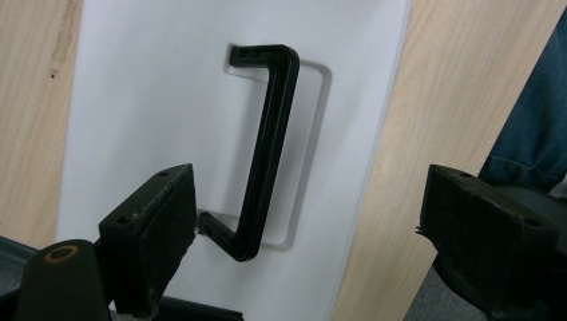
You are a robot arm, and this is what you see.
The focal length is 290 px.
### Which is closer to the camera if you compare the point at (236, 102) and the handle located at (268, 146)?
The handle located at (268, 146).

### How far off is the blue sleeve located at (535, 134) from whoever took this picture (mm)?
259 mm.

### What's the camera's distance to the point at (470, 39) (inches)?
7.3 in.

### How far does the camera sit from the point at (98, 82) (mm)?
163 mm.

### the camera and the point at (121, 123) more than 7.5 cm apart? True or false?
True.

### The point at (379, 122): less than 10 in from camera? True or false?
True.

